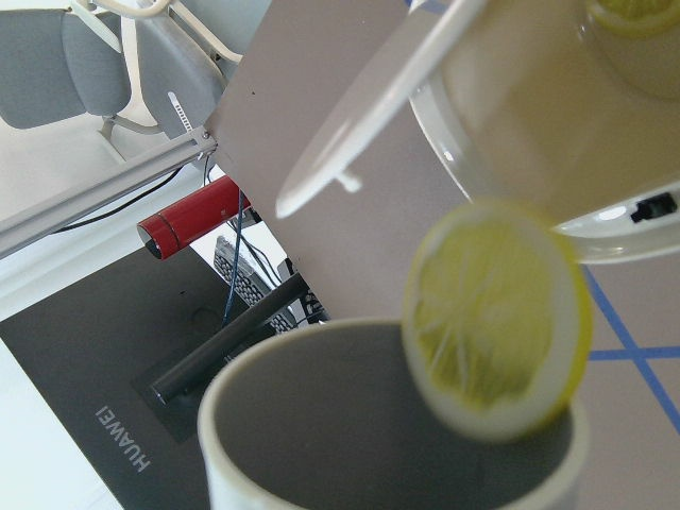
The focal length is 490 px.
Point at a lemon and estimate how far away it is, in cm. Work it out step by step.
Location: (496, 318)
Edges: (484, 439), (510, 205)
Apparent span = √((510 − 484)² + (439 − 205)²) = 235 px
Real span ≈ 6.8 cm
Depth = focal length × real span / apparent span = 490 × 6.8 / 235 = 14.2 cm
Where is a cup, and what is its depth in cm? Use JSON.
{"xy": [315, 422], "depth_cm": 14.1}
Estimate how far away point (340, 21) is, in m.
0.398
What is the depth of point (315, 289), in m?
0.687
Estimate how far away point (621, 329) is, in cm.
36.9
